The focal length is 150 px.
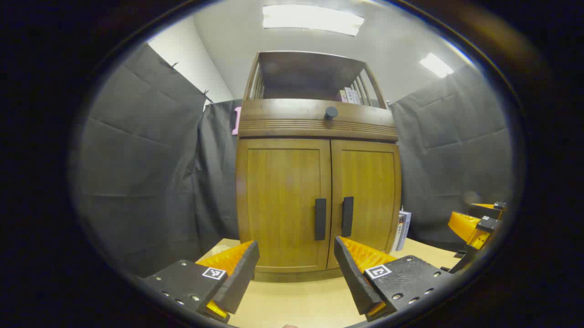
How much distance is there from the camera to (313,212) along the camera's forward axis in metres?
0.369

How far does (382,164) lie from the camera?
38.0cm

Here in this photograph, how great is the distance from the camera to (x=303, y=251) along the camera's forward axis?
1.174 ft

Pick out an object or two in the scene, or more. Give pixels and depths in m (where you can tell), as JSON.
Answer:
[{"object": "round knob", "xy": [331, 112]}, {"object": "pale wooden counter", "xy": [296, 300]}, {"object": "shoe cabinet", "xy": [319, 200], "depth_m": 0.355}]

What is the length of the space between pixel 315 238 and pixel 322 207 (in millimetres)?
103

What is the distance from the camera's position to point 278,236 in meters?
0.359

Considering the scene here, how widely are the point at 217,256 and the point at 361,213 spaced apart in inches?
16.04

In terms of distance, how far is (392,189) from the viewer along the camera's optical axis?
37.1cm

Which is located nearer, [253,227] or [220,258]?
[220,258]

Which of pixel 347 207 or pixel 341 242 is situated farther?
pixel 347 207

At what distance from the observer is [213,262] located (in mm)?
73

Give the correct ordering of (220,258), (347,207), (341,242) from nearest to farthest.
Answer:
1. (220,258)
2. (341,242)
3. (347,207)

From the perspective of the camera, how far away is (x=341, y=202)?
374 millimetres

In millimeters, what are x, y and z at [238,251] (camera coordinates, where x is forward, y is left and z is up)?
(99, 44, -82)

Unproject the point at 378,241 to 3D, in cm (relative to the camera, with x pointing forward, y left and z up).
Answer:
(36.5, -29.1, -28.6)

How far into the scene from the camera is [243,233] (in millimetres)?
355

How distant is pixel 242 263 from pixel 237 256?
0.039 ft

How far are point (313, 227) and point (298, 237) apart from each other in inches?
2.11
